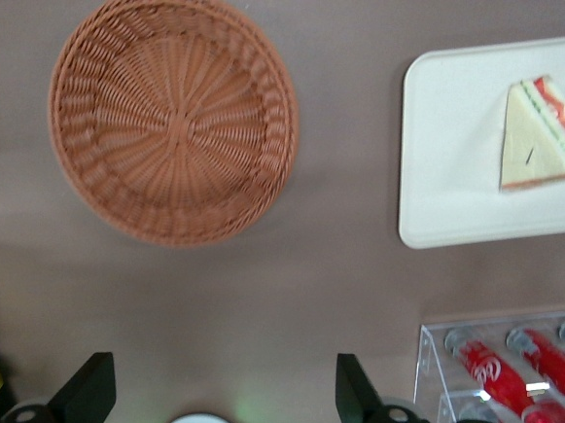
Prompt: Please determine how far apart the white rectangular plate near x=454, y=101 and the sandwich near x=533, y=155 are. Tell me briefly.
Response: Close to 0.118 m.

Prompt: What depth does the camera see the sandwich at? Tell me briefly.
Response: About 0.472 m.

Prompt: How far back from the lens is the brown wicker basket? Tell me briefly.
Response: Maybe 0.480 m.

